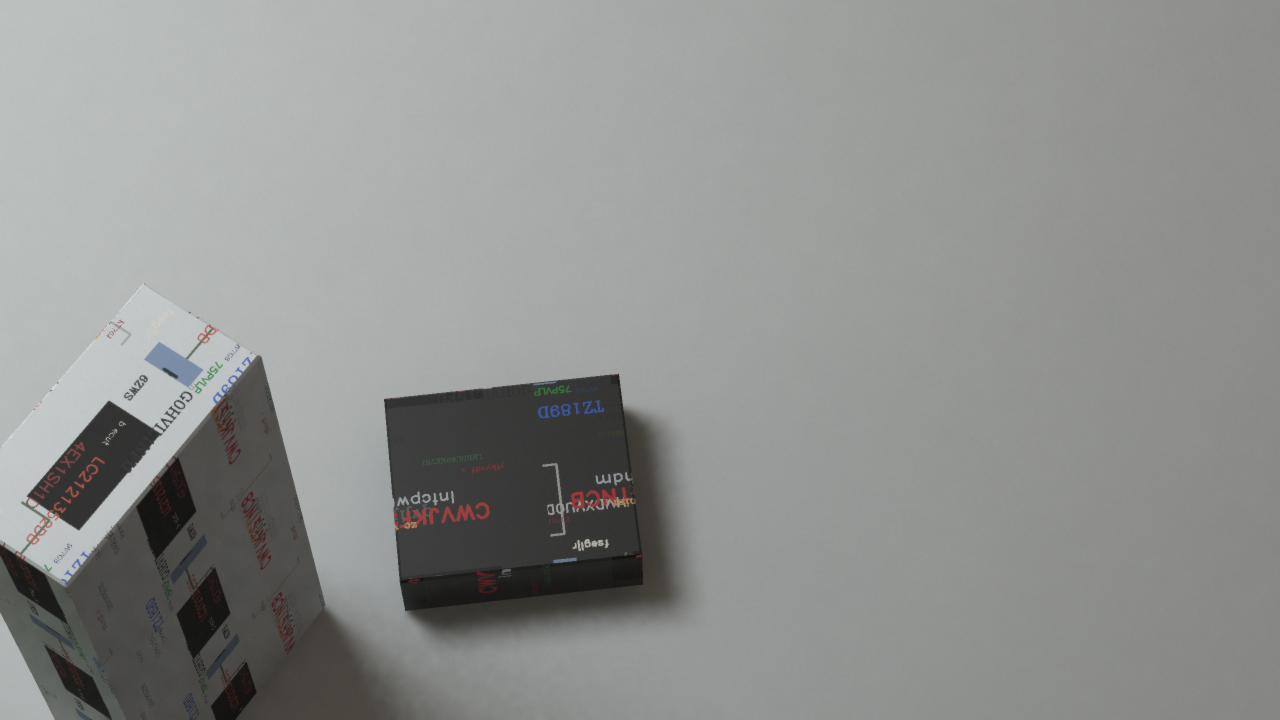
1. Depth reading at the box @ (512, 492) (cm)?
93.1 centimeters.
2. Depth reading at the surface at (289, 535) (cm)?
87.6 centimeters.
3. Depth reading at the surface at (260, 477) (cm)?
83.2 centimeters.
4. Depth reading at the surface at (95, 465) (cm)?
77.1 centimeters.
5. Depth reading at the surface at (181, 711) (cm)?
87.4 centimeters.
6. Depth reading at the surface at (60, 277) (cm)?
99.6 centimeters.
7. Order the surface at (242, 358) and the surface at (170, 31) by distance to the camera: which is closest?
The surface at (242, 358).
